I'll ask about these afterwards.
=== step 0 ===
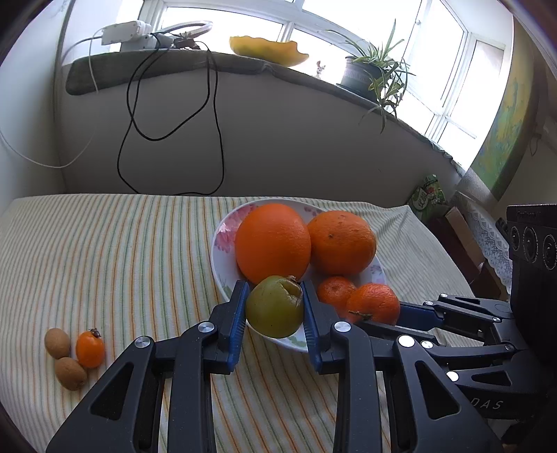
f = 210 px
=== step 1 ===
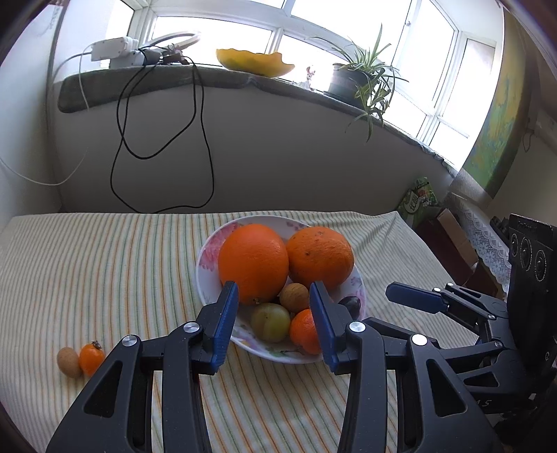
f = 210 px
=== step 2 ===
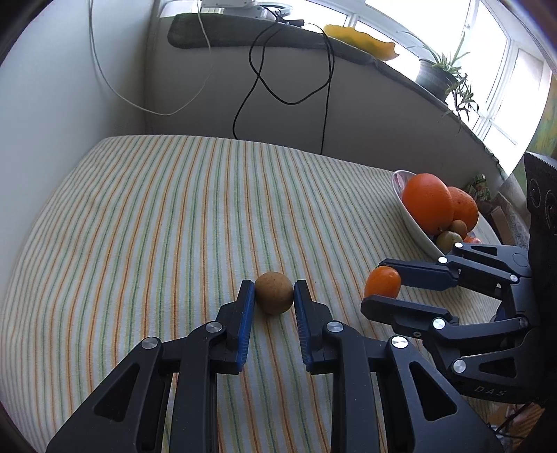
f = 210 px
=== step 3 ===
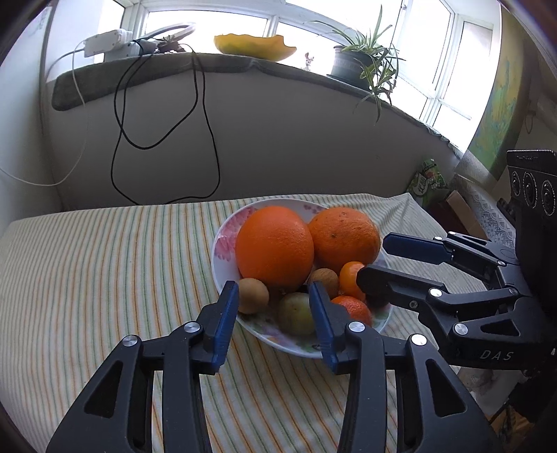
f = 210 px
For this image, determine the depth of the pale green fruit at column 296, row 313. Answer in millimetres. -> 139 millimetres
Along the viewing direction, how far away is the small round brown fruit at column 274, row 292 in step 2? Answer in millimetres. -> 118 millimetres
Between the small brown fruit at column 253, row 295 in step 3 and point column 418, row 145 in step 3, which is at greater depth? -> point column 418, row 145 in step 3
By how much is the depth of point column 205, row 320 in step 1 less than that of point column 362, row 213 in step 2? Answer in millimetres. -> 132 millimetres
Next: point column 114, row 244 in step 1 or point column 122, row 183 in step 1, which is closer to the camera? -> point column 114, row 244 in step 1
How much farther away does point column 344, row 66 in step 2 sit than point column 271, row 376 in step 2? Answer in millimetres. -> 238 millimetres
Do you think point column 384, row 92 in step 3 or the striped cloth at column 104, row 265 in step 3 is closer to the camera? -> the striped cloth at column 104, row 265 in step 3
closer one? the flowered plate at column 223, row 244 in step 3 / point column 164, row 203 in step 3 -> the flowered plate at column 223, row 244 in step 3
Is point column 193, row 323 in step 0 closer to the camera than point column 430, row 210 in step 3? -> yes
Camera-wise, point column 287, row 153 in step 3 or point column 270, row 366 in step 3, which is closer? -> point column 270, row 366 in step 3
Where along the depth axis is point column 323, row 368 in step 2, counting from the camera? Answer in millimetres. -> 67 millimetres
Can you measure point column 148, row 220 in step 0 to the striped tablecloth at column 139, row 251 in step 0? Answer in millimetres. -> 45 millimetres
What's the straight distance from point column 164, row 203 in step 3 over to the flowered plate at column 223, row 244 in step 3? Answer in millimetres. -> 360 millimetres
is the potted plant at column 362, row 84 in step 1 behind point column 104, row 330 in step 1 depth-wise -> yes
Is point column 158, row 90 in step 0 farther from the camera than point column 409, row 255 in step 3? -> yes
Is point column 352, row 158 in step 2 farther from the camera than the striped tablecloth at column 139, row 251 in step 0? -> yes
